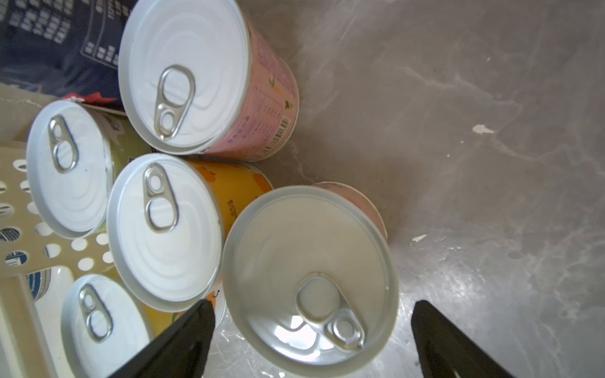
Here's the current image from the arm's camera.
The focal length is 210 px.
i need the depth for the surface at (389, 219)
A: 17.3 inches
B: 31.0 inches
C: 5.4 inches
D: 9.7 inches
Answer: C: 5.4 inches
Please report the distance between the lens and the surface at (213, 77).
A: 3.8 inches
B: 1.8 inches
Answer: A: 3.8 inches
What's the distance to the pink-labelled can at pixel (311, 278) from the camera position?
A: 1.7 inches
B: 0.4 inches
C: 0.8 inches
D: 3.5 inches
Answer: D: 3.5 inches
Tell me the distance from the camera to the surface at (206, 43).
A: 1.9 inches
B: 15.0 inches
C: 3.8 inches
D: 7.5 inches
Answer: C: 3.8 inches
